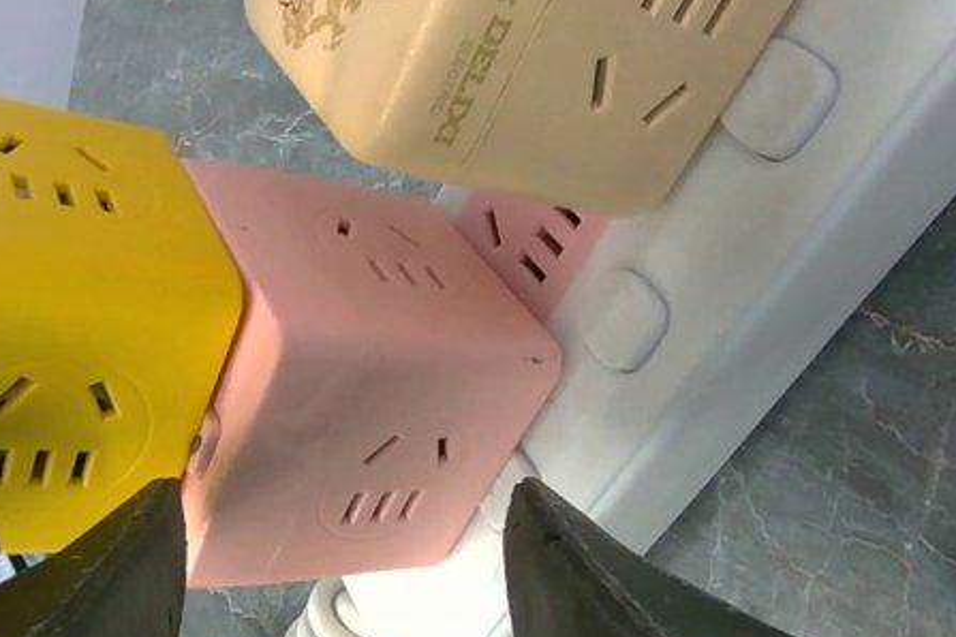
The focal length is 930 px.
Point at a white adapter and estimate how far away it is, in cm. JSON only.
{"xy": [514, 26], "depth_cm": 11.4}
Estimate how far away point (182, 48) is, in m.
0.386
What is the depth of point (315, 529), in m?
0.166
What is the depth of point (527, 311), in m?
0.173
